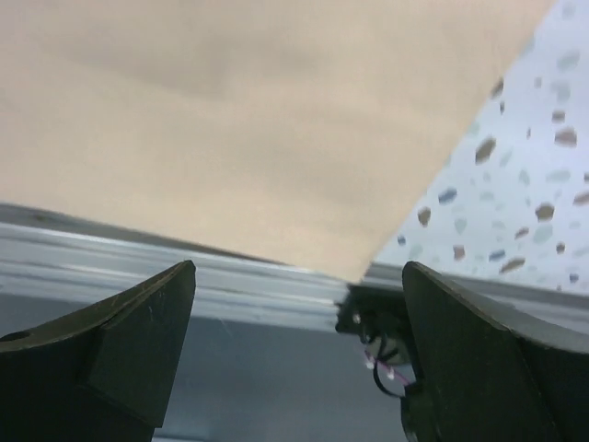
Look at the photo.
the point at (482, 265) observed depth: 358 mm
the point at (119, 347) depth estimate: 87 mm
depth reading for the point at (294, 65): 227 mm
